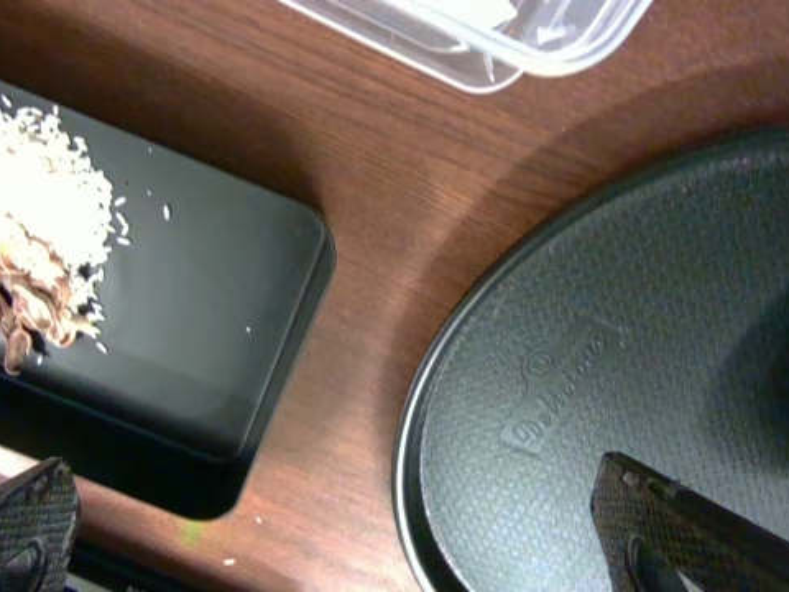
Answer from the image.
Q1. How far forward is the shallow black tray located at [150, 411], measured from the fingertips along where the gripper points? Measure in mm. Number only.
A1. 182

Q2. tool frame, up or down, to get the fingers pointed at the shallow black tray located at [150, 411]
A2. down

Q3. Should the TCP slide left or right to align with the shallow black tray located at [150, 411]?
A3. left

